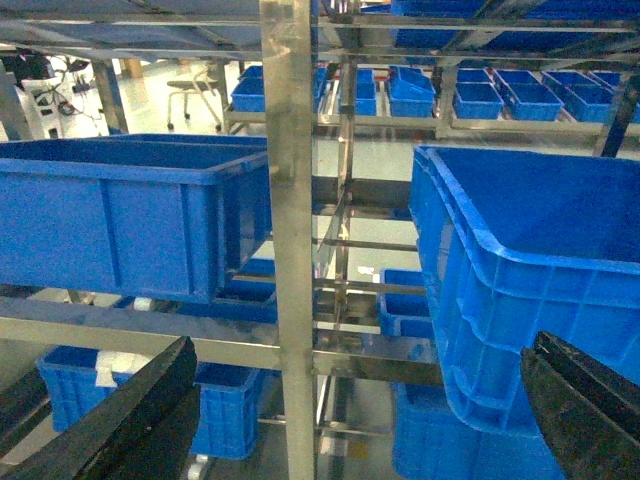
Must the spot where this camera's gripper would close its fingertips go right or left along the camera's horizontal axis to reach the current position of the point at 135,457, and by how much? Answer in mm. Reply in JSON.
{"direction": "left", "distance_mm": 47}

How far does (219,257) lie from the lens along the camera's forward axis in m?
0.525

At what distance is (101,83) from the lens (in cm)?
100.4

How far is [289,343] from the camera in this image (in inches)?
17.78

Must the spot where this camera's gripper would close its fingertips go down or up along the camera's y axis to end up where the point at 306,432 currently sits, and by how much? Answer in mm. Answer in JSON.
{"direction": "down", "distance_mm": 216}

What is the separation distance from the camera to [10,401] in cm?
84.5

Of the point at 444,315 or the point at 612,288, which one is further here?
the point at 444,315

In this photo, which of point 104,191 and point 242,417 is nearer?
point 104,191

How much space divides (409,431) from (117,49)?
950 millimetres

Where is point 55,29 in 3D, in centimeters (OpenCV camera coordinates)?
(-47.4, -38.6, 67.8)

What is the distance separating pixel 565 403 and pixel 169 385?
84 millimetres

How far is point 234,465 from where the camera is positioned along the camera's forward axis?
859 millimetres

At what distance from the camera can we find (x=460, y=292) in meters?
0.348

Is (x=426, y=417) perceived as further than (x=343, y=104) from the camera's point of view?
No

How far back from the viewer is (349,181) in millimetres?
1110

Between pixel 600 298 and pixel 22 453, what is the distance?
1079 mm

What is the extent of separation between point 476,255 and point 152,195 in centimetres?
36.8

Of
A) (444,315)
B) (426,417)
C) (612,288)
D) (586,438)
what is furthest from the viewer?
(426,417)

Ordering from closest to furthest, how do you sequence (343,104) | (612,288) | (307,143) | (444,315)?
(612,288) < (307,143) < (444,315) < (343,104)

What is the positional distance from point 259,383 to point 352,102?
70.0cm

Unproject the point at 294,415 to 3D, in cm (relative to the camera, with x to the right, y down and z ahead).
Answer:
(-4.9, 20.8, 51.9)

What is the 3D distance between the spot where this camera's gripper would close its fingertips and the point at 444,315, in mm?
328

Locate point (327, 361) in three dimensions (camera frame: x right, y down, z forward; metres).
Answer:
(-0.006, 0.122, 0.459)

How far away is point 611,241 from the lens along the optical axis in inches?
25.32

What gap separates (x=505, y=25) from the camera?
505 mm

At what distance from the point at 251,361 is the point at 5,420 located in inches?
28.22

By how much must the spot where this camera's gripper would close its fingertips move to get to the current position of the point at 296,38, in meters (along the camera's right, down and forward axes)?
(-0.036, -0.185, 0.200)
